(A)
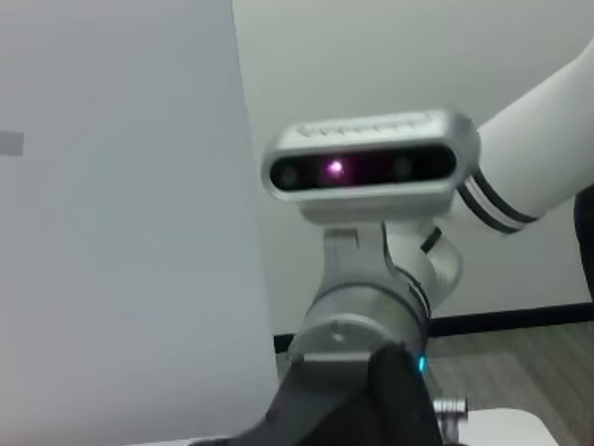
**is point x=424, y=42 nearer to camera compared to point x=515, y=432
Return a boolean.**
false

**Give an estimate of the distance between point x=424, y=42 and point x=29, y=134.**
1.79 m

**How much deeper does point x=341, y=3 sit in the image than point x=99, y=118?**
1.60 m

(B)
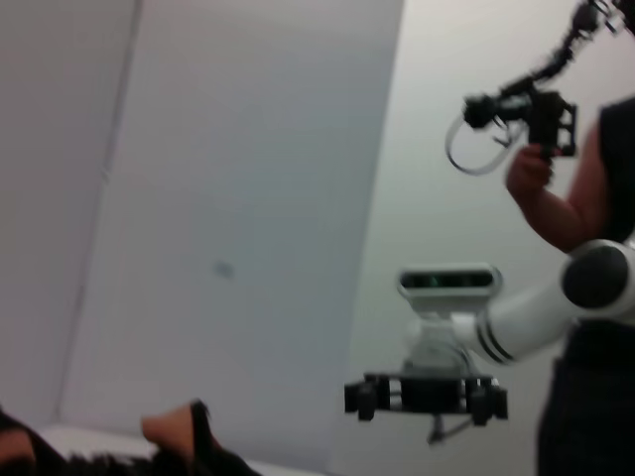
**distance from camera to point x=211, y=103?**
0.91 m

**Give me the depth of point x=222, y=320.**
0.88 m

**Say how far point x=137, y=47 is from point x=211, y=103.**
0.14 m

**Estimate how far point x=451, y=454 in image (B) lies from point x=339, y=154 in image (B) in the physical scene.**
2.01 m

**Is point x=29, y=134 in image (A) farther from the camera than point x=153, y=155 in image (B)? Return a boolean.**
false

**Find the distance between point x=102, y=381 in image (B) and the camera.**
0.88 m

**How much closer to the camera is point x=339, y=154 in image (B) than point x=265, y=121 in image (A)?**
1.56 m

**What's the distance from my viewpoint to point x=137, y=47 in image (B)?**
0.91 m

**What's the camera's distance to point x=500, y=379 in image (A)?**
2.63 m

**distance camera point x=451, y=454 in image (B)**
2.54 m

